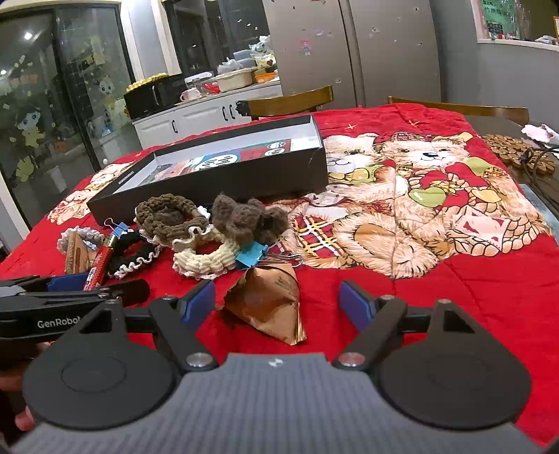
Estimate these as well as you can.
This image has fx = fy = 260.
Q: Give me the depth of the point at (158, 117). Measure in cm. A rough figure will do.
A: Approx. 186cm
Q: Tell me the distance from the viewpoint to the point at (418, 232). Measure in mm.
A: Approx. 188mm
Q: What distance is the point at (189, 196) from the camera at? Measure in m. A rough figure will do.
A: Approx. 0.27m
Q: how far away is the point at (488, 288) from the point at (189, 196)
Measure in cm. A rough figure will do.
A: Approx. 29cm
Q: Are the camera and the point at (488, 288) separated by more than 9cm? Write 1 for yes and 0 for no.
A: 1
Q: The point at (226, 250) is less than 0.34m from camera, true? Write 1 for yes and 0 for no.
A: 1
